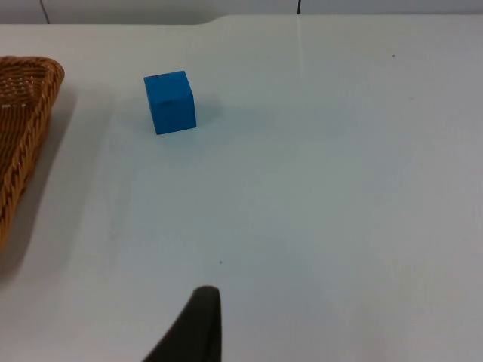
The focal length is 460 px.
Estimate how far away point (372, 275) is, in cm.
43.4
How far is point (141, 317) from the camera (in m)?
0.408
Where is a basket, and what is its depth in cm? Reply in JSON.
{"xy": [31, 79], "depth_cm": 55.3}
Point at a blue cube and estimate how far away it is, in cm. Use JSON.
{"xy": [170, 94], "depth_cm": 53.0}
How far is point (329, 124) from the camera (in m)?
0.570
